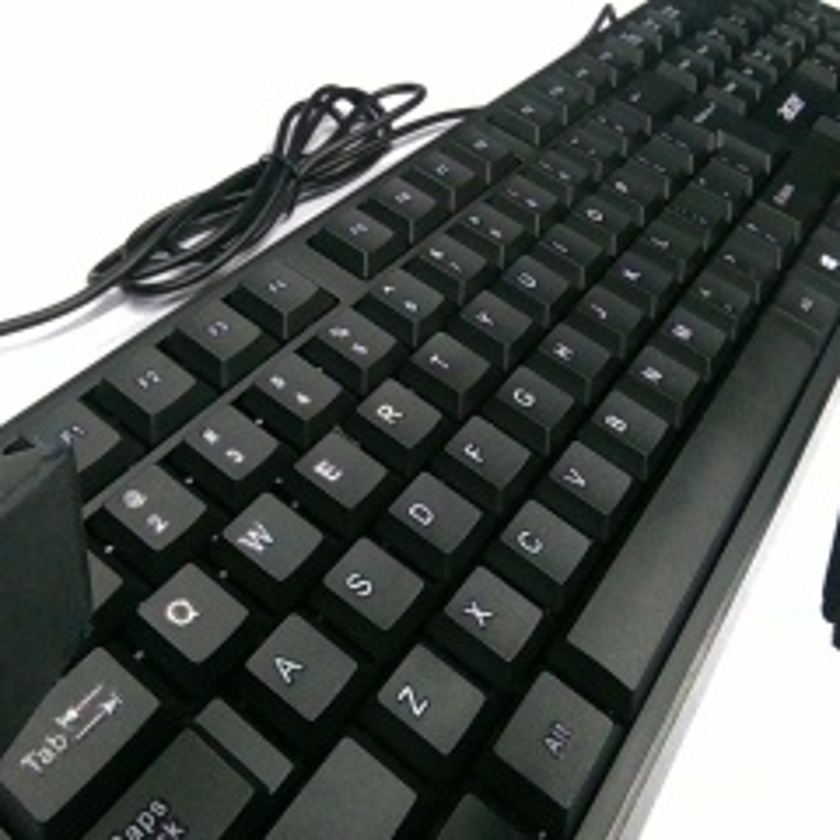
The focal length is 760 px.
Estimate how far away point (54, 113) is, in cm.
23.9
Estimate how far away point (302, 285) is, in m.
0.173
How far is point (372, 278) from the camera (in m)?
0.186
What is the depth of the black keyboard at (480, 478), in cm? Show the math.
Actual size ≈ 13.7 cm
Edges: (311, 225), (658, 746)
Size in pixels = √((658 − 311)² + (746 − 225)²) = 626 px
Distance from the camera = focal length × actual size / size in pixels = 760 × 13.7 / 626 = 16.6 cm
